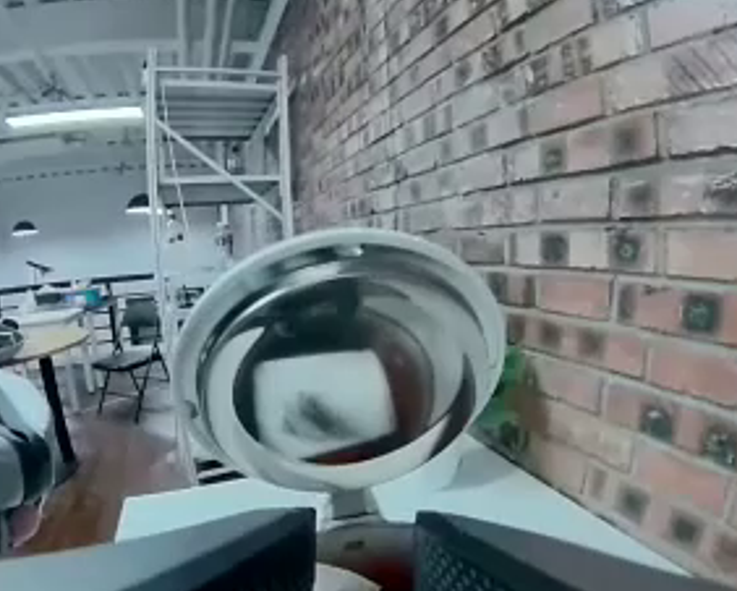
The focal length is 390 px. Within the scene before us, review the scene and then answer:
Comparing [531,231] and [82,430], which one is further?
[82,430]

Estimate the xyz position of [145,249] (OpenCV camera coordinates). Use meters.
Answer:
(-2.623, -0.563, 4.277)

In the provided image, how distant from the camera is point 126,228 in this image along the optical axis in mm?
4169

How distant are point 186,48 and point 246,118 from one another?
1033 millimetres

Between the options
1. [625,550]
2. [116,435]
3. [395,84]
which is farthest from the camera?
[116,435]

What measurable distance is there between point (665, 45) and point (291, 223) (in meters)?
1.583

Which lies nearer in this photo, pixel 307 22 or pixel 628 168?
pixel 628 168

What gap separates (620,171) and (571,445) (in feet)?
1.188

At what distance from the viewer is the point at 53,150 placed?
11.640 ft

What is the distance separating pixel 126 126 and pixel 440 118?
418.2 centimetres

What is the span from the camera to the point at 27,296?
2876 mm

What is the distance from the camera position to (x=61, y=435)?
186.3 centimetres

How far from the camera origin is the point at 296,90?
5.461ft

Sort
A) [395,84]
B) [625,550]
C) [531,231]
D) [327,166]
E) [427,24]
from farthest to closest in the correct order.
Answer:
[327,166]
[395,84]
[427,24]
[531,231]
[625,550]

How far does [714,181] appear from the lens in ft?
1.001

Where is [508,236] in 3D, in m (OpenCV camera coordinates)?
(0.214, -0.091, 0.586)

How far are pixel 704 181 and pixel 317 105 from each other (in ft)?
4.400

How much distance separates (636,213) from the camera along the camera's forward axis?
0.391 meters

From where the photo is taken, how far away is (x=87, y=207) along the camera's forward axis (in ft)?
13.046

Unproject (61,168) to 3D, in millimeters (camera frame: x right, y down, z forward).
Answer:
(-3475, -1491, 3741)

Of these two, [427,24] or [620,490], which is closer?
[620,490]

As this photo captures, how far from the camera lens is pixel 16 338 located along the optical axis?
1.397m

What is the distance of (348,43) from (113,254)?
4.257m
